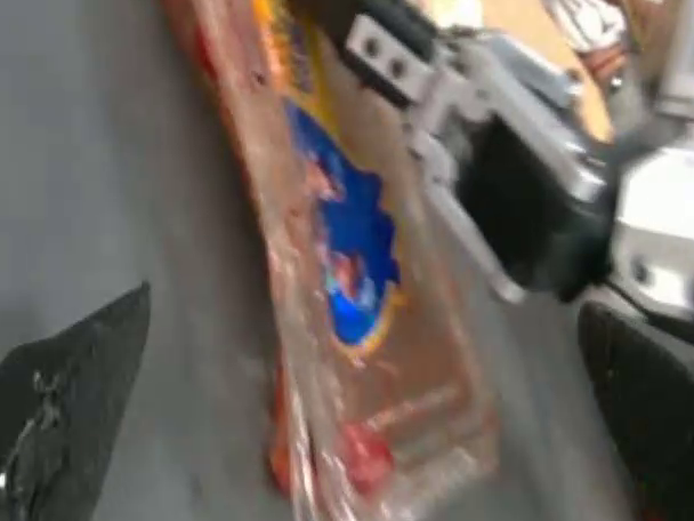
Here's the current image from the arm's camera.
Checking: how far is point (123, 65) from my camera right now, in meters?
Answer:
roughly 0.176 meters
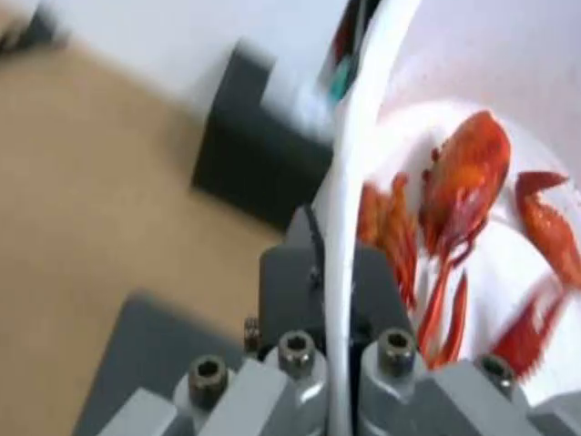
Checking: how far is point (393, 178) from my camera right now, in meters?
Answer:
roughly 0.196 meters
